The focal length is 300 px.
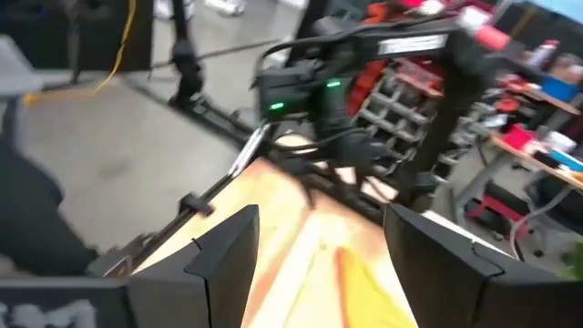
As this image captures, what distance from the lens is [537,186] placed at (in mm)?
2562

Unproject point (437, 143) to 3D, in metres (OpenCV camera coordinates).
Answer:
(0.276, -0.042, 0.559)

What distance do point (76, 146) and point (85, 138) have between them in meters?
0.09

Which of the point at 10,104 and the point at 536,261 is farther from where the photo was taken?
the point at 536,261

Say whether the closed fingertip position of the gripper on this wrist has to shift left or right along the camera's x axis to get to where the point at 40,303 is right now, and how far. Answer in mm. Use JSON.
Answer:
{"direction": "left", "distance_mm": 41}

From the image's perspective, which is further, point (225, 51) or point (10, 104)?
point (225, 51)

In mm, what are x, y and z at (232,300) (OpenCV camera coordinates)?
(-15, 34, 75)

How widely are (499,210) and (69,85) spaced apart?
336.3 cm

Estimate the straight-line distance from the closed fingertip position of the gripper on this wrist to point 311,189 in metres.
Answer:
0.60

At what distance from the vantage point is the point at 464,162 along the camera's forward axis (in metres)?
3.15

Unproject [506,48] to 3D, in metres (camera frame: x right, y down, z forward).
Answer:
(1.316, -0.722, 1.803)

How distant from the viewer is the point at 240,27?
4.16 m

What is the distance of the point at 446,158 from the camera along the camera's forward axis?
2104mm

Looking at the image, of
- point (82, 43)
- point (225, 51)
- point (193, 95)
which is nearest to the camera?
point (193, 95)

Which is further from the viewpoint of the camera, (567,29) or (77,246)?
(567,29)

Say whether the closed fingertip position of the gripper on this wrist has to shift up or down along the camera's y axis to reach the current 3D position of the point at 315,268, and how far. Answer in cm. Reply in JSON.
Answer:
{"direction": "down", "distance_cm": 16.9}

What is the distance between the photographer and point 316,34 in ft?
1.37

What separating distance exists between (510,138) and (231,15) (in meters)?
4.04

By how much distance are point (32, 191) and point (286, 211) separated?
62.1 cm

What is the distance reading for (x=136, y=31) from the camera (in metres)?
2.11

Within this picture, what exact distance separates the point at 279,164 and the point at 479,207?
2.38 m

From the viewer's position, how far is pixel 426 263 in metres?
0.08

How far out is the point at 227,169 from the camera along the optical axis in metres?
1.89

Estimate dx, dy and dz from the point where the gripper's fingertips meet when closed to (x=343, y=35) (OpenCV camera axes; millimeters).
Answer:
(55, -186, 269)

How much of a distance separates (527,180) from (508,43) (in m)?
1.72

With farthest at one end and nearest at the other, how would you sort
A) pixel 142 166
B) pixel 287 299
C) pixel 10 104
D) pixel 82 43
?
pixel 82 43
pixel 142 166
pixel 10 104
pixel 287 299

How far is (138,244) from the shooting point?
1.396 feet
